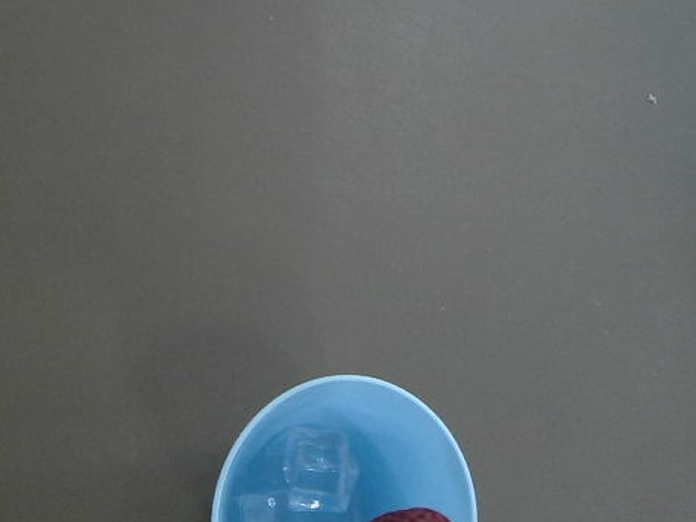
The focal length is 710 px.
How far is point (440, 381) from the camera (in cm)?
30.4
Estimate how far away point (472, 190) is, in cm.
34.5
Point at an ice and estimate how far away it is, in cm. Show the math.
Pixel: (322, 469)
Edge pixels: (318, 512), (323, 431)
Span in pixels = sqrt((323 - 318)^2 + (512 - 431)^2) = 81 px
True span ≈ 2.9 cm
Distance = focal length * true span / span in pixels = 710 * 2.9 / 81 = 25.4 cm
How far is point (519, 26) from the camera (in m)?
0.40
